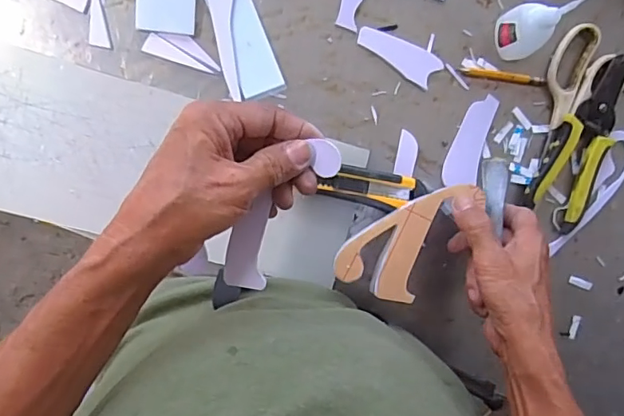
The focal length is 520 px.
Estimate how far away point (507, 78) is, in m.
0.497
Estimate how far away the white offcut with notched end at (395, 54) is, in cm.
48.5
